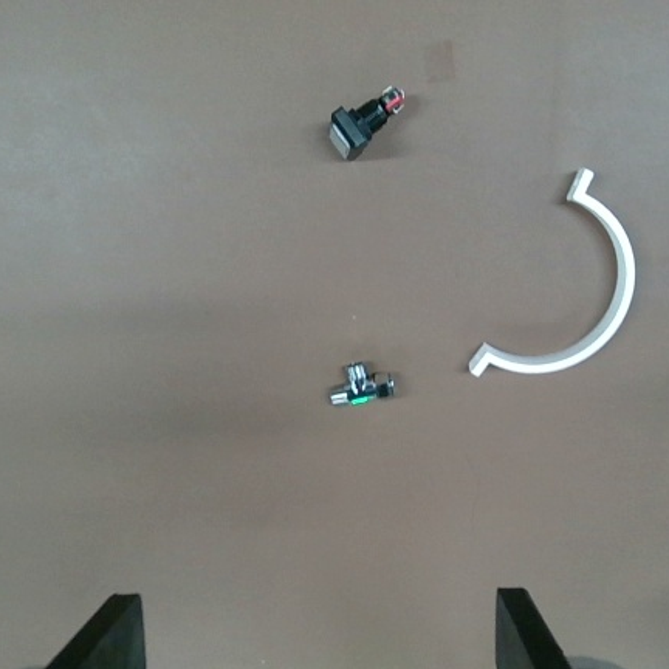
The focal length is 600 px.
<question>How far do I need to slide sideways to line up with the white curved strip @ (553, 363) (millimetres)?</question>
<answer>right by 181</answer>
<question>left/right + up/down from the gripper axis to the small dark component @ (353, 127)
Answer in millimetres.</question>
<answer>right by 4 and up by 230</answer>
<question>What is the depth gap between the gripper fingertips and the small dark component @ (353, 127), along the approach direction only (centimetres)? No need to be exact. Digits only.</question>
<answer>32</answer>
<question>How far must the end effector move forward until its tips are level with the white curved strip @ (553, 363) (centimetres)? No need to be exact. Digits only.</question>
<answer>38</answer>
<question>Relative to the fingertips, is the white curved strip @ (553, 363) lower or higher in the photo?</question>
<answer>higher</answer>
